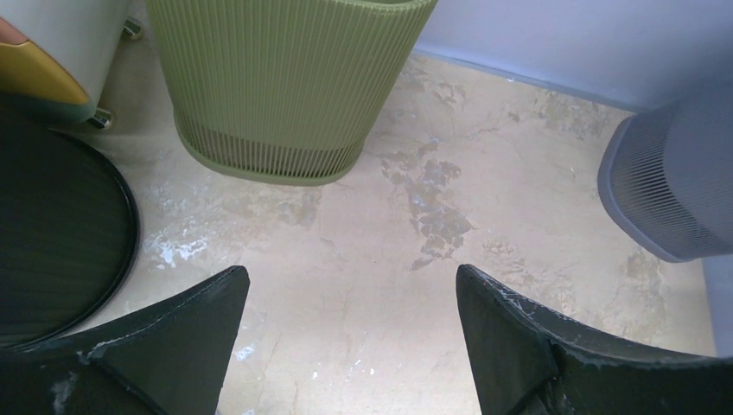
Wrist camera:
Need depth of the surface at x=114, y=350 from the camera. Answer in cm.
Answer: It's about 6.7 cm away.
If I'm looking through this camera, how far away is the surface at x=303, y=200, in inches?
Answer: The depth is 19.3 in.
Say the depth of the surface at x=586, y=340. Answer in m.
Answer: Looks like 0.077 m.
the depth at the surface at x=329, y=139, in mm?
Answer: Roughly 375 mm from the viewpoint.
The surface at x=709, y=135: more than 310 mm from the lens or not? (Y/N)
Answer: Y
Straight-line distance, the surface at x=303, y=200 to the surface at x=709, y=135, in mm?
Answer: 564 mm or so.
